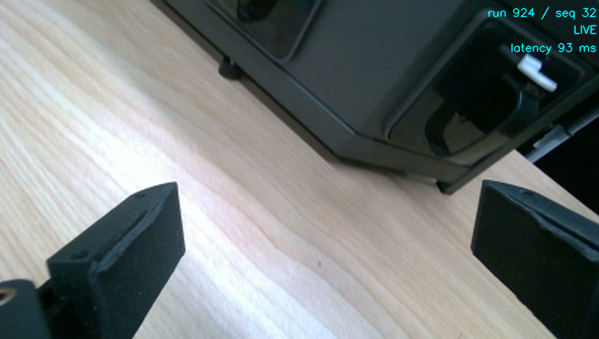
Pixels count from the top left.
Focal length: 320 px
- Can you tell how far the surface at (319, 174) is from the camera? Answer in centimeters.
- The depth of the surface at (319, 174) is 21.7 cm.
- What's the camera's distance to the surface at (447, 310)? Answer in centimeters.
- The surface at (447, 310) appears at a camera distance of 19.3 cm.
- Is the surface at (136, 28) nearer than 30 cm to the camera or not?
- Yes.
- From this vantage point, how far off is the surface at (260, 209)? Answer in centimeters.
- The surface at (260, 209) lies at roughly 17.7 cm from the camera.
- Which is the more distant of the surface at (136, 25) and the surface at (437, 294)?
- Of the surface at (136, 25) and the surface at (437, 294), the camera is farther from the surface at (136, 25).
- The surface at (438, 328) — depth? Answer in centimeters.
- The camera is separated from the surface at (438, 328) by 18.2 cm.
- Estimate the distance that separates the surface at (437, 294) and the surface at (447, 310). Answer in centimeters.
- As the crow flies, the surface at (437, 294) to the surface at (447, 310) is 1.0 cm.
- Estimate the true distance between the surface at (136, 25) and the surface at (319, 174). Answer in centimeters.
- Straight-line distance, the surface at (136, 25) to the surface at (319, 174): 17.7 cm.
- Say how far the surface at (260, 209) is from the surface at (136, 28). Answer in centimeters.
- The estimated distance from the surface at (136, 28) to the surface at (260, 209) is 17.1 cm.
